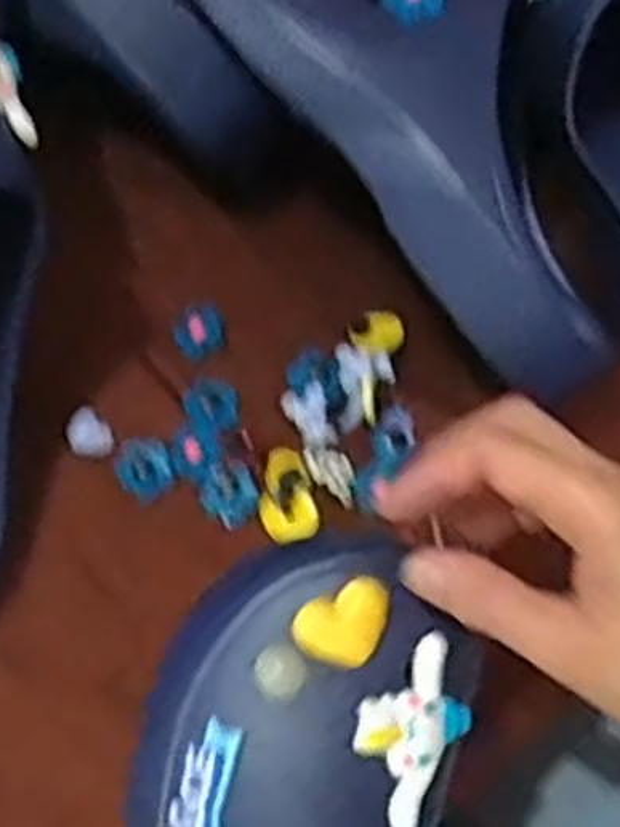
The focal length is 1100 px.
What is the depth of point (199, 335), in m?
0.52
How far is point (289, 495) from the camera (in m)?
0.48
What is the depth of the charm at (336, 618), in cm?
38.5
